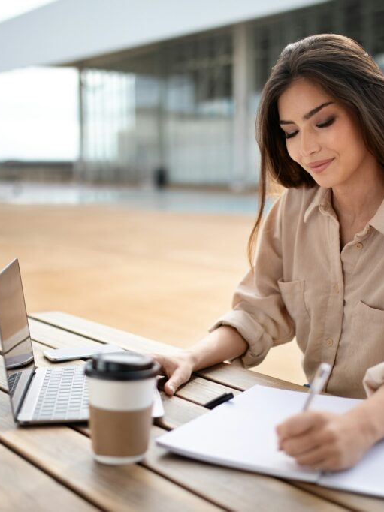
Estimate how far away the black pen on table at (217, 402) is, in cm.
127.6
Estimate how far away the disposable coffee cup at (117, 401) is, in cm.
96.1
